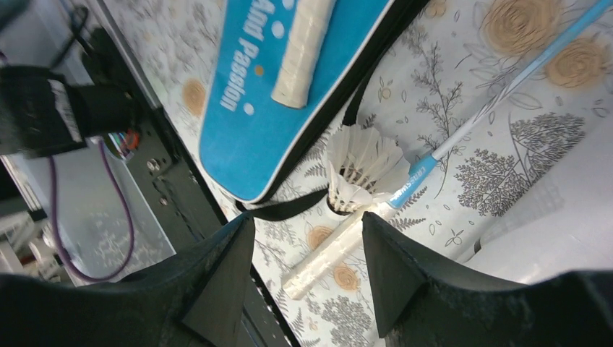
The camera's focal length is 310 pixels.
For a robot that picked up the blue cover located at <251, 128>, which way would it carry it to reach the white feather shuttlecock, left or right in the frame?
Right
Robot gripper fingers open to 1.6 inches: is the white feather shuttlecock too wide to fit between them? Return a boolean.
True
